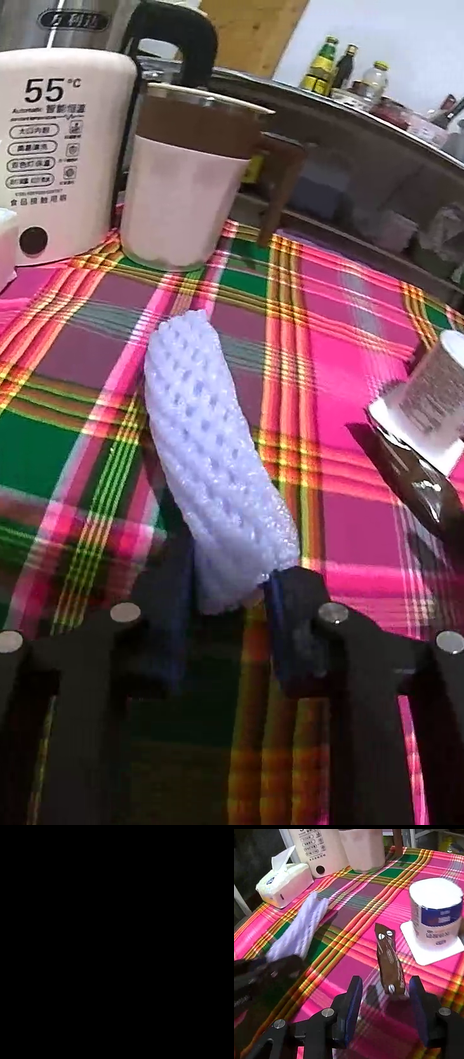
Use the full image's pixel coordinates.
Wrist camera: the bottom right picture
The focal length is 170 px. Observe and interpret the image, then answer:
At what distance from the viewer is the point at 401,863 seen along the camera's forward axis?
0.955ft

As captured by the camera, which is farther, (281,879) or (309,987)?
(281,879)

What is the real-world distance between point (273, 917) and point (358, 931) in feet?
0.64

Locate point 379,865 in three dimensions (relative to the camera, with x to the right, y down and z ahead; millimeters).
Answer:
(53, -152, 292)

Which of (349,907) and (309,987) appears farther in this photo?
(349,907)

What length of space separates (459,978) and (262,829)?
9.666 feet

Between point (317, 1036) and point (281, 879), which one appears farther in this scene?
point (281, 879)

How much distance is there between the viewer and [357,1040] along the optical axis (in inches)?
4.82

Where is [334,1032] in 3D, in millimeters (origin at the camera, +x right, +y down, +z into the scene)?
(-9, 43, 72)

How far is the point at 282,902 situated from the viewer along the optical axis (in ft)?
1.00

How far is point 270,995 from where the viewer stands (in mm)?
183

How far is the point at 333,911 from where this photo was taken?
0.25 meters

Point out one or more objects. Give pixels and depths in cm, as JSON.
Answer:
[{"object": "paper cup", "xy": [436, 915], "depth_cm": 11.3}, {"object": "sleeve", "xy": [302, 926], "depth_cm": 18.8}, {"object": "white card", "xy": [436, 953], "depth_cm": 14.5}]

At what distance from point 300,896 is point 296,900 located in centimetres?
1.1

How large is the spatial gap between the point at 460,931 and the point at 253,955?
297 mm

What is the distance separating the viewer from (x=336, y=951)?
0.630ft

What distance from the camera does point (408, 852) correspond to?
0.31 meters

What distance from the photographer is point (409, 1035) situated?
4.35 inches
